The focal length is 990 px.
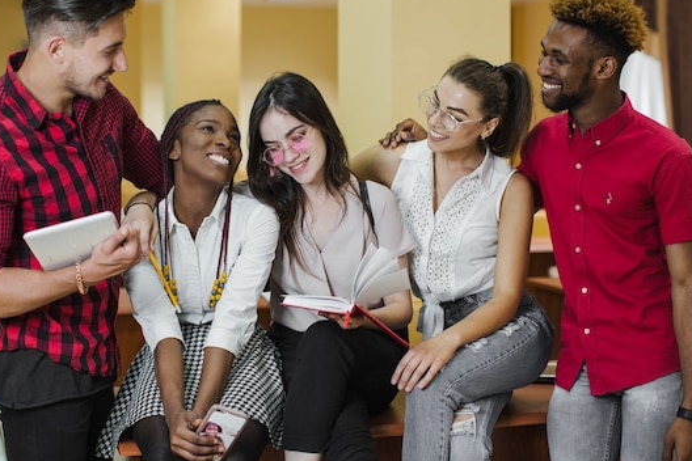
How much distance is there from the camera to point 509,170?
2.82 m

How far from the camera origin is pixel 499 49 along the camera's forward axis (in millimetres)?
3591

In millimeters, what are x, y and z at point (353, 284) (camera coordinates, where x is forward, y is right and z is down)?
(2691, 19, 147)

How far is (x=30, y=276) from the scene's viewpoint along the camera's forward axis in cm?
223

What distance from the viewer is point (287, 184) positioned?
2.84 meters

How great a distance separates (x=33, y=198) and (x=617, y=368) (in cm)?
147

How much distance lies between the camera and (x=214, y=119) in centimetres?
275

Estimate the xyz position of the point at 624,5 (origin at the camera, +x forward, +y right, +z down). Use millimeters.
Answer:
(2538, 709, -572)

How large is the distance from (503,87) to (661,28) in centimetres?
942

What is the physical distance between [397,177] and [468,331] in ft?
1.94

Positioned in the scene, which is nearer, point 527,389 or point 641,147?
point 641,147

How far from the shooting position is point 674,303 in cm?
240

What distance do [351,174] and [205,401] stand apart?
0.81m

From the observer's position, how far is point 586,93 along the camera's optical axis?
8.28 ft

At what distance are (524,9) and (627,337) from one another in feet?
43.1

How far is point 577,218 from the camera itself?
100 inches

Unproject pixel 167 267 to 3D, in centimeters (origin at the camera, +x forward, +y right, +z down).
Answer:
(271, -49, 10)

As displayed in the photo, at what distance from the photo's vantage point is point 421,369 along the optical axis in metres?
2.54

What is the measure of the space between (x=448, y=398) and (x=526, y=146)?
2.51 ft

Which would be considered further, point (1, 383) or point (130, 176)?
point (130, 176)

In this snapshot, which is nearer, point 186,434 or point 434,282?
point 186,434
